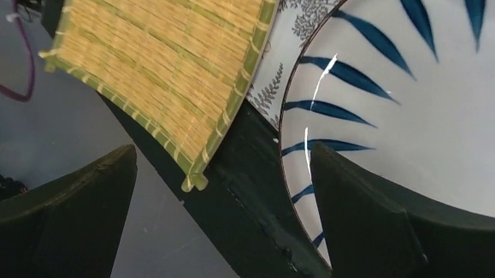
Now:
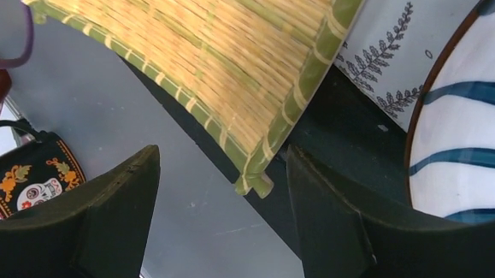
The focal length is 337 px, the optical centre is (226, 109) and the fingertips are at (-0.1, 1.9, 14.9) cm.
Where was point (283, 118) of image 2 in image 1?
[216, 132]
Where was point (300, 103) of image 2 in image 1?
[226, 121]
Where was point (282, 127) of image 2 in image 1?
[215, 138]
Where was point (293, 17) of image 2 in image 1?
[224, 70]
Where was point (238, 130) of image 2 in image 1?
[187, 146]
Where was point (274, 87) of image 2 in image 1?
[212, 113]
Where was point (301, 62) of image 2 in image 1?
[227, 96]
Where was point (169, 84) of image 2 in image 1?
[142, 118]
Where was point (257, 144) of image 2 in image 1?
[199, 153]
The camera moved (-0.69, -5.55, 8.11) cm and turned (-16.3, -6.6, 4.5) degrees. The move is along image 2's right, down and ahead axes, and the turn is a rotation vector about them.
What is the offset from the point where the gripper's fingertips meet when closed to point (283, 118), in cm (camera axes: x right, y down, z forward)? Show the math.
Match in image 1: (216, 132)
Lens distortion: small
With the camera's turn undone = (216, 132) rotated by (16.3, 6.6, -4.5) degrees = (253, 34)
Disparity in y = 34 - 118 = -84 px
Pixels from centre = 34 - 109 = -75 px
Depth = (focal length * move down - pixels from centre * move ahead) / disparity = (337 * (-5.55) - (-75) * 8.11) / (-84) = (-1870.35 - (-608.25)) / (-84) = -1262.1 / (-84) = 15.0 cm
Right of the camera = (x - centre x) * depth / focal length = (283 - 226) * 15.0 / 337 = 2.5 cm
Down from the camera = (y - centre y) * depth / focal length = (118 - 109) * 15.0 / 337 = 0.4 cm
From the fingertips = (right, down, depth) - fingertips = (2.5, 0.4, 15.0) - (-0.1, 1.9, 14.9) = (2.6, -1.5, 0.1) cm
Would the fingertips close on that exact spot? maybe
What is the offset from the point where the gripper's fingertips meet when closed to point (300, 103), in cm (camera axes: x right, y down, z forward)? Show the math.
Match in image 1: (226, 121)
Lens distortion: small
With the camera's turn undone = (226, 121) rotated by (16.3, 6.6, -4.5) degrees = (263, 21)
Disparity in y = 21 - 103 = -82 px
Pixels from centre = 21 - 109 = -88 px
Depth = (focal length * move down - pixels from centre * move ahead) / disparity = (337 * (-5.55) - (-88) * 8.11) / (-82) = (-1870.35 - (-713.68)) / (-82) = -1156.67 / (-82) = 14.1 cm
Right of the camera = (x - centre x) * depth / focal length = (300 - 226) * 14.1 / 337 = 3.1 cm
Down from the camera = (y - centre y) * depth / focal length = (103 - 109) * 14.1 / 337 = -0.3 cm
From the fingertips = (right, down, depth) - fingertips = (3.1, -0.3, 14.1) - (-0.1, 1.9, 14.9) = (3.2, -2.2, -0.8) cm
Would the fingertips close on that exact spot? no
